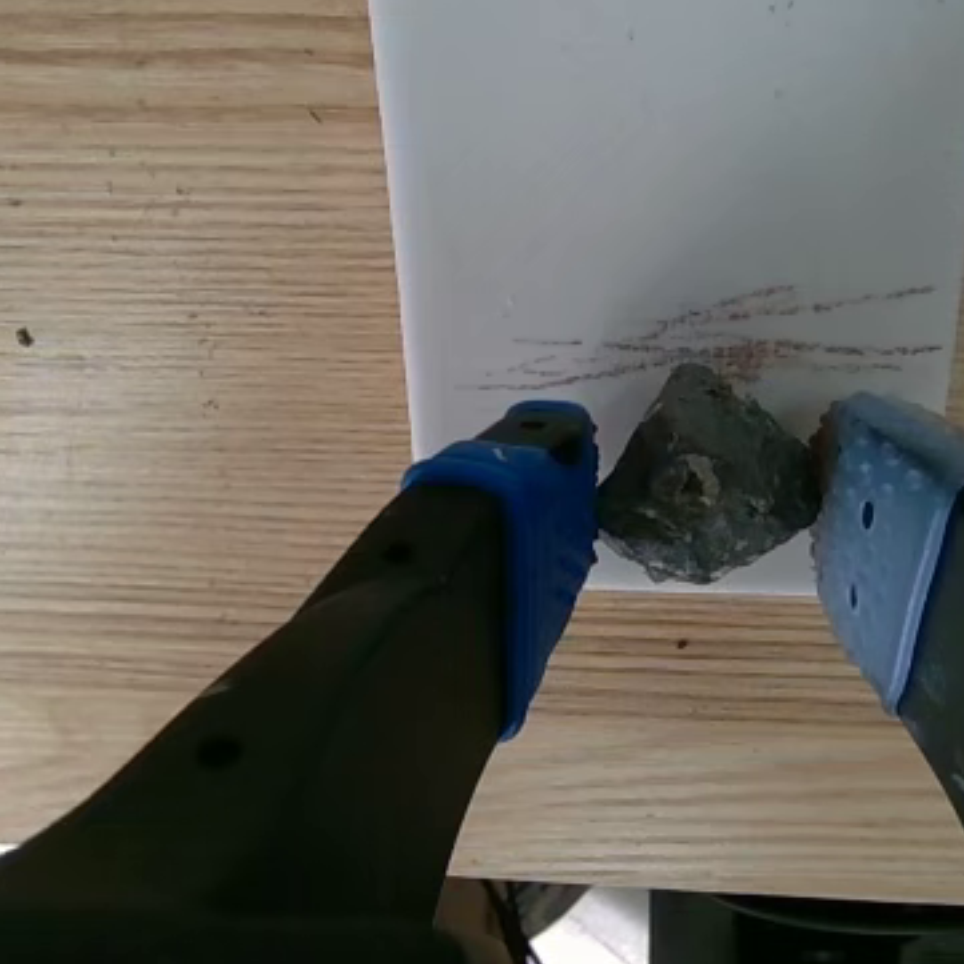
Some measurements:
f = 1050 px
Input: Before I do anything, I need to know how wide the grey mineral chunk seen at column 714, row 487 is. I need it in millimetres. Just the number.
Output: 23
